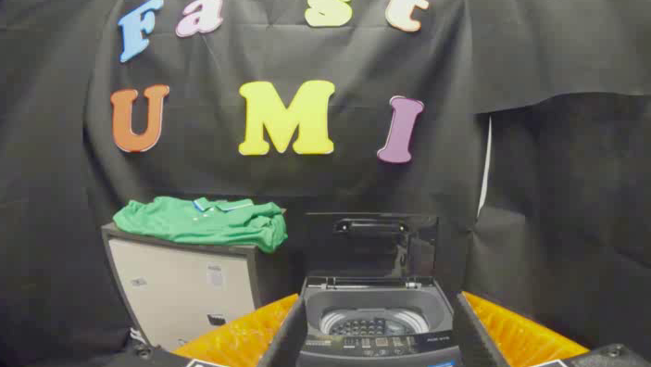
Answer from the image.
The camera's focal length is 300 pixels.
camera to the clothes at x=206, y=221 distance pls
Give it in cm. 60.7 centimetres.
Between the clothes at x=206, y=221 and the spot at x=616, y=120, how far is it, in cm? 99.5 centimetres.
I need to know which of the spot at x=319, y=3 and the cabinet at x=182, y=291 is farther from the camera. The spot at x=319, y=3.
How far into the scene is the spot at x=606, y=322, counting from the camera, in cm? 41.4 centimetres.
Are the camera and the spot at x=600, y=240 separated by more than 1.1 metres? No.
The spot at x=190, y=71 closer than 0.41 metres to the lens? No.
